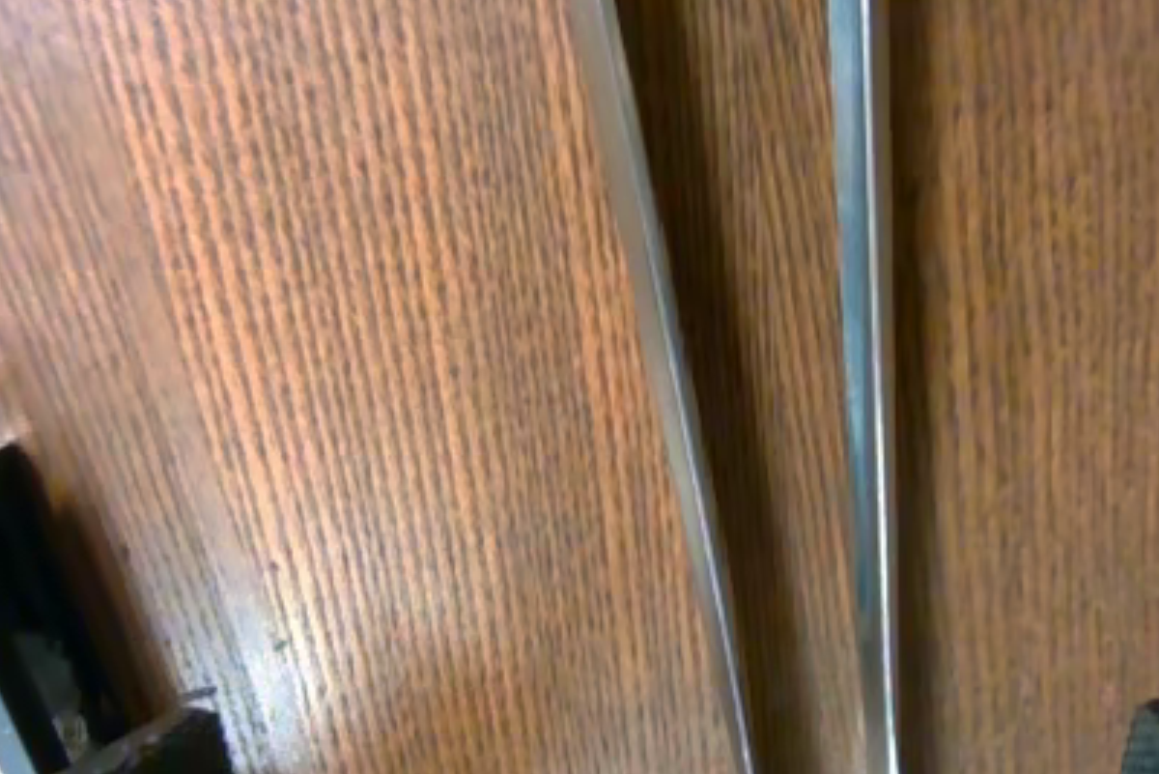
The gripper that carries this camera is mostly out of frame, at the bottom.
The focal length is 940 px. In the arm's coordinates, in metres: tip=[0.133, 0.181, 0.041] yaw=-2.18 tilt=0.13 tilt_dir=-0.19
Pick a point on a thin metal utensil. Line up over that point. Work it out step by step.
Thin metal utensil: at (859, 169)
Spot straight below the gripper: (699, 523)
Offset right in the picture ≈ 0.021 m
Offset up in the picture ≈ 0.054 m
Picture right, in the arm's axes = (cos(yaw), sin(yaw)) = (cos(-2.18), sin(-2.18)) = (-0.572, -0.820)
Picture up, in the arm's axes = (-sin(yaw), cos(yaw)) = (0.820, -0.572)
Move = offset right × picture right + offset up × picture up = 0.021 × (-0.572, -0.820) + 0.054 × (0.820, -0.572) = (0.032, -0.048) m
Goal = tip + move = (0.133, 0.181) + (0.032, -0.048) = (0.165, 0.133) m
Distance to move = √(0.032² + (-0.048)²) = 0.058 m
Already lined up (within 0.02 m)? 0.058 ≥ 0.02, so no
